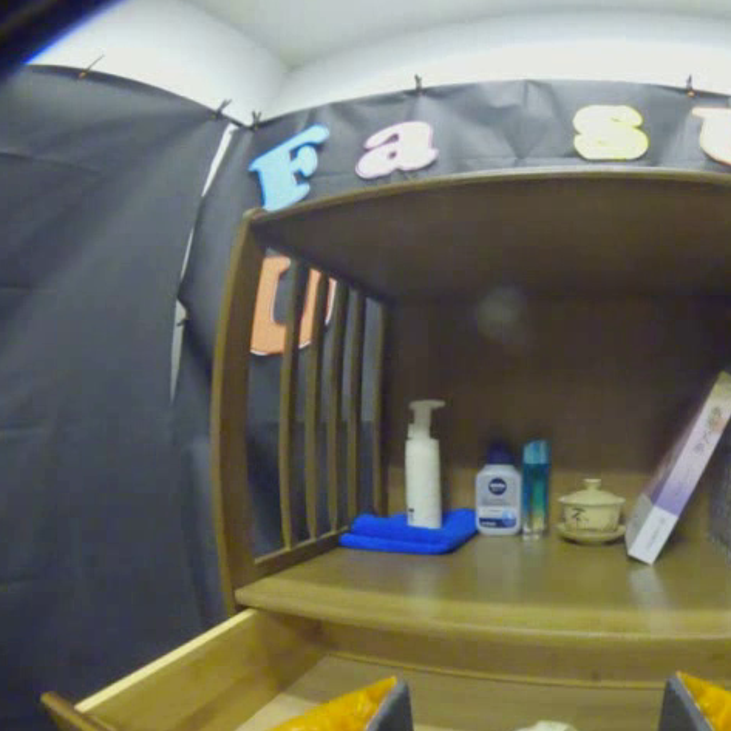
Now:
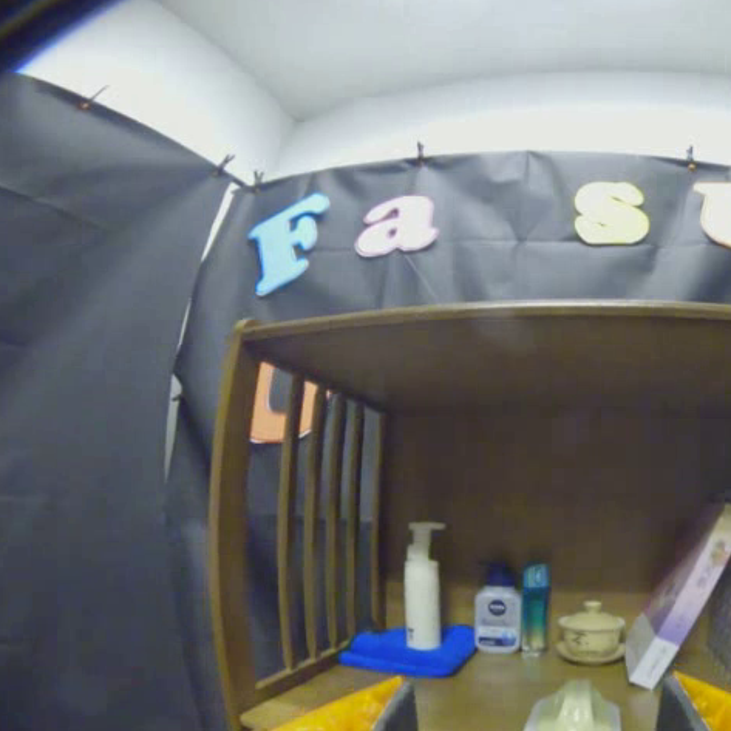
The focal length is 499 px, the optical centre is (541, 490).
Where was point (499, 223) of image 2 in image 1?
[499, 143]
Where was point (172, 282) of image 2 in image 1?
[174, 216]
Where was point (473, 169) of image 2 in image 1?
[472, 96]
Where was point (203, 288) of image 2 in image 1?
[204, 219]
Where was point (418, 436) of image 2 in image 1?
[419, 327]
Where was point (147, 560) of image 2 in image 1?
[153, 481]
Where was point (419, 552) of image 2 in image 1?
[420, 431]
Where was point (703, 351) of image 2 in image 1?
[690, 220]
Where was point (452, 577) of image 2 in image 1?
[452, 458]
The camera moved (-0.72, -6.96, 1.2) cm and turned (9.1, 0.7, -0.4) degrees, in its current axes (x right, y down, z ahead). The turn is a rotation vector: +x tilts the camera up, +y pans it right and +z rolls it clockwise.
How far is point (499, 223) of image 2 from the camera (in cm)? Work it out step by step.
In image 1: (499, 143)
Lens distortion: too large to triangulate
Estimated depth ≈ 102.6 cm
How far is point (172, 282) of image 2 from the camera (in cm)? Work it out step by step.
In image 1: (174, 216)
Lens distortion: too large to triangulate
Estimated depth ≈ 87.2 cm
